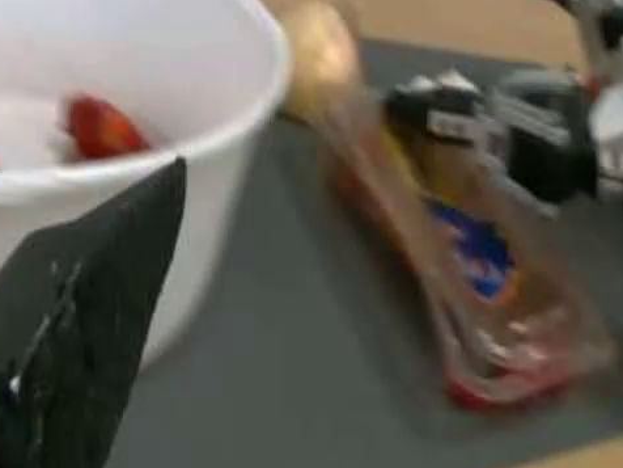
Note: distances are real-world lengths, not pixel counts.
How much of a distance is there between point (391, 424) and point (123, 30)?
216 mm

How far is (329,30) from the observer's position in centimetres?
46.1

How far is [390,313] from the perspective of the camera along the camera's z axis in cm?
34.9

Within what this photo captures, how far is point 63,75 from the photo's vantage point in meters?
0.369

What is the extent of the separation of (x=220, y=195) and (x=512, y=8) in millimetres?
760

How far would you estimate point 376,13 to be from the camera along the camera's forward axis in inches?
28.16

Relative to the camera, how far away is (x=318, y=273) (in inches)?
14.12

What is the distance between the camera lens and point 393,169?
0.377 meters

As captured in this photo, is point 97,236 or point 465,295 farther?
point 465,295

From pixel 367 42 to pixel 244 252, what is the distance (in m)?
0.331

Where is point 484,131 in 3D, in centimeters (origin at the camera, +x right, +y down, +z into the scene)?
(10.7, -4.8, 38.2)

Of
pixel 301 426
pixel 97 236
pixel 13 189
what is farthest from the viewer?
pixel 301 426

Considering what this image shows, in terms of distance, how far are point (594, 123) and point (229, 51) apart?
0.653 feet

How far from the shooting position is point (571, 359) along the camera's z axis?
1.050 feet

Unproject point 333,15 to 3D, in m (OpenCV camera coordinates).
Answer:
(0.017, -0.123, 0.470)

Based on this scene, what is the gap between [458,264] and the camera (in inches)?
13.33

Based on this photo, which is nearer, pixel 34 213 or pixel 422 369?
pixel 34 213

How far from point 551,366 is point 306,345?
0.124 metres

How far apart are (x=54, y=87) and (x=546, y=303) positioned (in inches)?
11.30

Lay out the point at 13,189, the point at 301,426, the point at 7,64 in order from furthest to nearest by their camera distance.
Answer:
the point at 7,64 > the point at 301,426 > the point at 13,189

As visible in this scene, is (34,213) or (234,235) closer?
(34,213)

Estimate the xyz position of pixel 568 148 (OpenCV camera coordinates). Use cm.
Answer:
(14.4, -3.6, 34.2)

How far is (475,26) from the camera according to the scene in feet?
2.552
